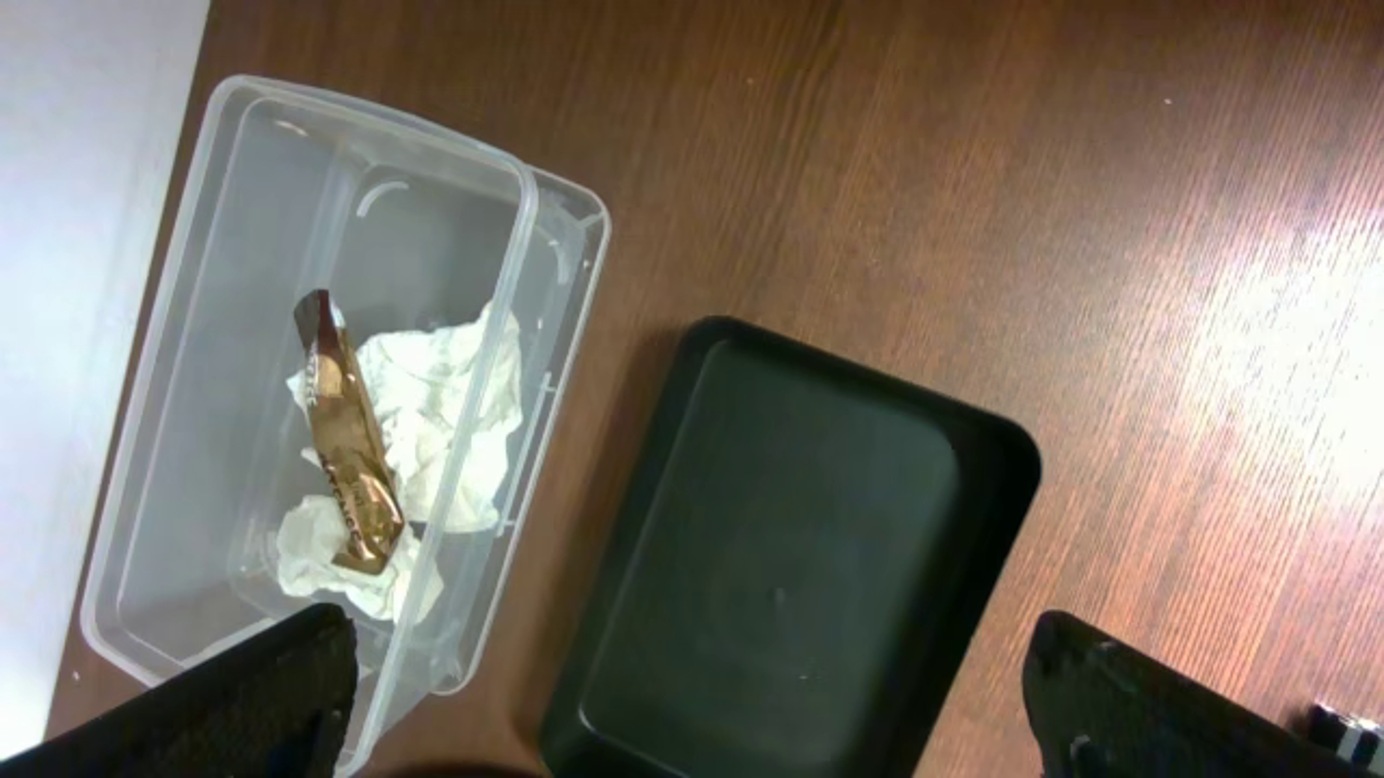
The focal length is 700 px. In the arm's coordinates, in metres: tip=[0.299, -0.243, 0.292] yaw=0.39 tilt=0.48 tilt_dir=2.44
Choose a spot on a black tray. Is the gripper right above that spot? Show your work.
Black tray: pixel (833, 487)
Spot straight below the gripper: (813, 447)
Error right in the picture ≈ 0.011 m
Error up in the picture ≈ -0.022 m
Picture right, in the arm's axes = (cos(yaw), sin(yaw)) = (cos(0.39), sin(0.39)) = (0.925, 0.380)
Picture up, in the arm's axes = (-sin(yaw), cos(yaw)) = (-0.380, 0.925)
Move = error right * picture right + error up * picture up = 0.011 * (0.925, 0.380) + (-0.022) * (-0.380, 0.925) = (0.019, -0.016) m
New position = tip + move = (0.299, -0.243) + (0.019, -0.016) = (0.318, -0.259) m
Length of the move = sqrt(0.019^2 + (-0.016)^2) = 0.025 m
Lined up (within 0.02 m)? 0.025 >= 0.02, so no
